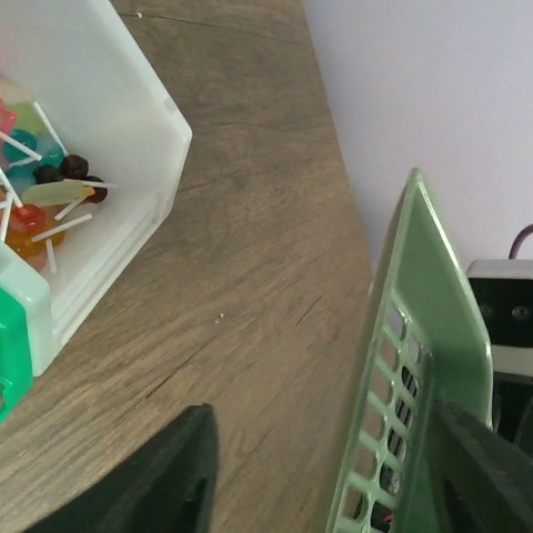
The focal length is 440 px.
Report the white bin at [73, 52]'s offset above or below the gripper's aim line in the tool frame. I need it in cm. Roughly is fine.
8 cm up

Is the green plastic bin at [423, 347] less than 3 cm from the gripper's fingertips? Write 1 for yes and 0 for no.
0

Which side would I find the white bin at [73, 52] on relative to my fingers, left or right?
left

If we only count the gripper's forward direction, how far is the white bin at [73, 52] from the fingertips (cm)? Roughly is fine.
15 cm

